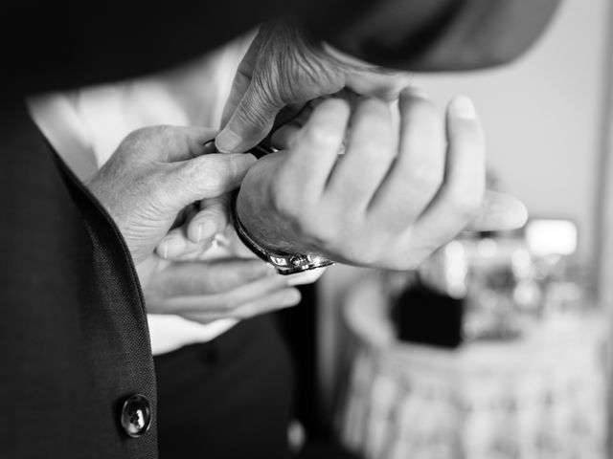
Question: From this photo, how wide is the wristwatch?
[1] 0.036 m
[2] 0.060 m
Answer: 1

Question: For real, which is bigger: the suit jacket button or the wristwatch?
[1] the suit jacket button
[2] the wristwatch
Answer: 2

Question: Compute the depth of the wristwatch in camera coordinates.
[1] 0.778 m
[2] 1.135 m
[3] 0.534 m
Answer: 3

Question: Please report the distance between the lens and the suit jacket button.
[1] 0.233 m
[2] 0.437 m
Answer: 2

